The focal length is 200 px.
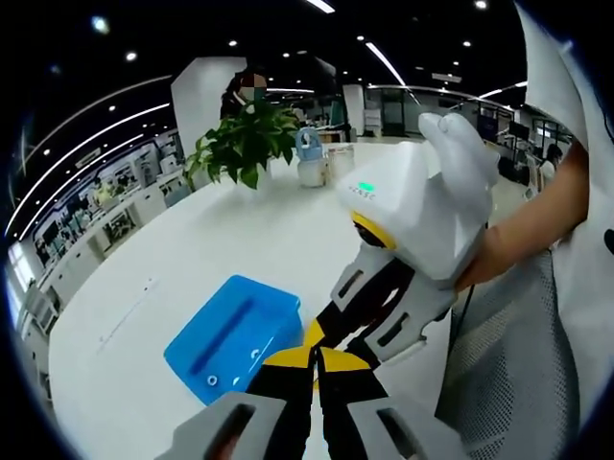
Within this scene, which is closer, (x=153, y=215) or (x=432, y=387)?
(x=432, y=387)

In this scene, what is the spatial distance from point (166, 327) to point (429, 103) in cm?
616.9

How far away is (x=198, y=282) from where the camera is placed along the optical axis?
1.170 feet

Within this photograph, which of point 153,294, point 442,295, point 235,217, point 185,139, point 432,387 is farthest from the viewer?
point 185,139

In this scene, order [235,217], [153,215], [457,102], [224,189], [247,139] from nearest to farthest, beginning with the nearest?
[247,139]
[235,217]
[224,189]
[153,215]
[457,102]

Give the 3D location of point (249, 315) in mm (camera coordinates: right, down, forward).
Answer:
(-102, 105, 281)

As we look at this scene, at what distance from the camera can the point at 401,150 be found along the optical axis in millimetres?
82

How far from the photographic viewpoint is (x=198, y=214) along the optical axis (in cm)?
64.7

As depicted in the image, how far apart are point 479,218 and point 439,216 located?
0.019 meters

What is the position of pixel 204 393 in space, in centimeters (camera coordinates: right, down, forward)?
(-12.6, 16.4, 15.5)

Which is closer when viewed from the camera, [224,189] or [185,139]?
[224,189]

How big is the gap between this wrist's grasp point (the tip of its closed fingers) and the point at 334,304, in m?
0.043

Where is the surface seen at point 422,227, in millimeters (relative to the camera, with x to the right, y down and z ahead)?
(41, -7, 71)

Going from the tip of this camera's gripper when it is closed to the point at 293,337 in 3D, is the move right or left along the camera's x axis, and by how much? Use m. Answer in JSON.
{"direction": "left", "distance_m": 0.035}

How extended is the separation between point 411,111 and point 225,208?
5654 mm

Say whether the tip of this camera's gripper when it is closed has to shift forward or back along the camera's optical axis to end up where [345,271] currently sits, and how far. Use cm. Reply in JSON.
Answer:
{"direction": "forward", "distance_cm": 4.4}

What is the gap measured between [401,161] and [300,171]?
24.20 inches

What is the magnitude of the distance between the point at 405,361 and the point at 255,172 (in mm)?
552

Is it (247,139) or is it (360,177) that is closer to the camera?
(360,177)

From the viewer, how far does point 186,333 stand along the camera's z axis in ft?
0.679

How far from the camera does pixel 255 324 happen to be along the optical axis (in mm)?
267

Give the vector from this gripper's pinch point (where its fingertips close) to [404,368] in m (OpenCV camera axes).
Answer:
(0.099, 0.086, 0.076)

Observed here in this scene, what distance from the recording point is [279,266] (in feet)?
1.207

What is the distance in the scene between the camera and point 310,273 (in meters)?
0.344

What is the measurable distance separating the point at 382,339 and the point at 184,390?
271 millimetres

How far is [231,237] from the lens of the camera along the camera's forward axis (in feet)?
1.572

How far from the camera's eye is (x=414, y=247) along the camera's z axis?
74mm
